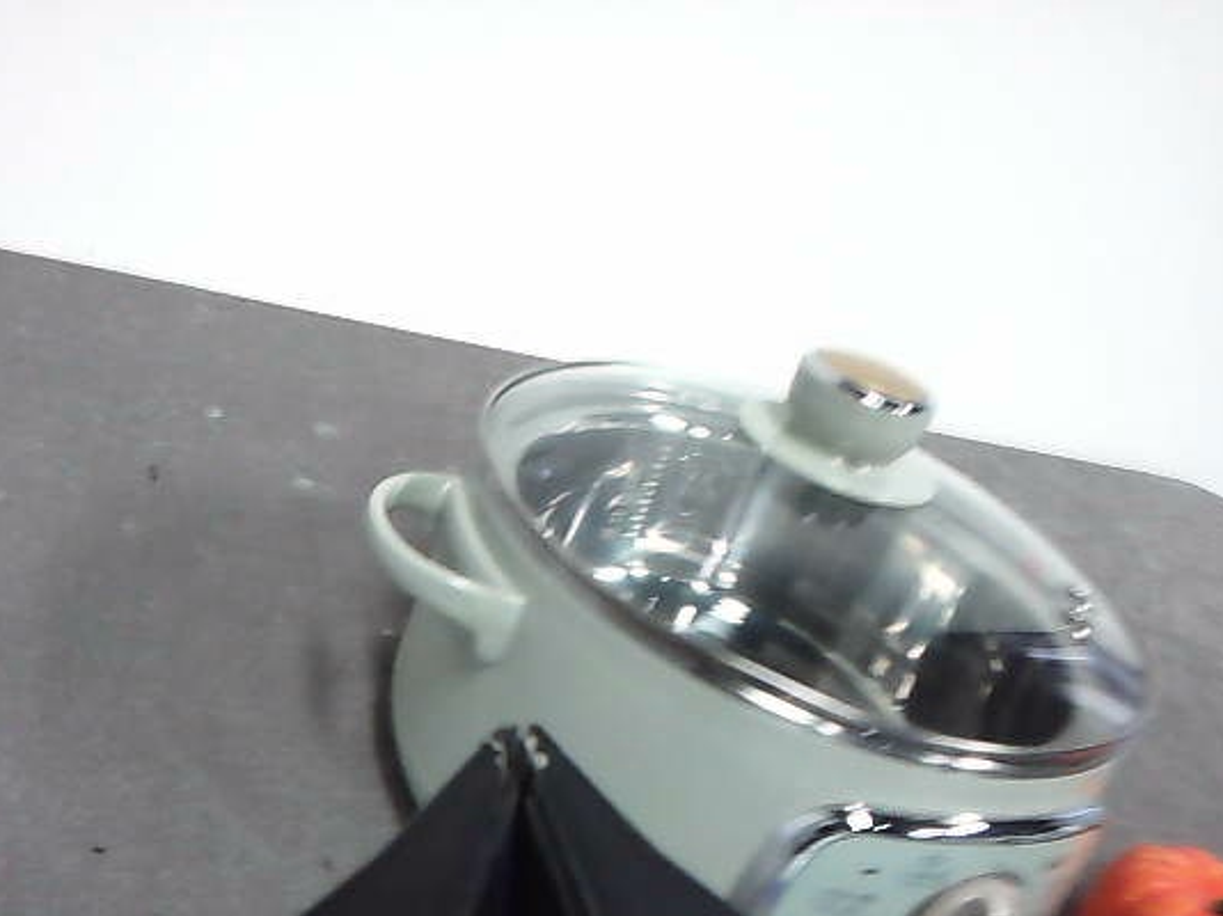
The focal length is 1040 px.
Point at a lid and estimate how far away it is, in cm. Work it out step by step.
Pixel: (992, 640)
Opposite edges: (576, 366), (1116, 745)
Apparent span = sqrt((1116 - 576)**2 + (745 - 366)**2) = 660 px
Actual span ~ 23.6 cm
Depth = focal length * actual span / apparent span = 1040 * 23.6 / 660 = 37.2 cm
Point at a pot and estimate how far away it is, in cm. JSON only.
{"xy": [809, 653], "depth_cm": 45.5}
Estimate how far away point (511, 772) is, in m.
0.115
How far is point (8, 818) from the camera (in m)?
0.332
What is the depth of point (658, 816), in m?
0.287
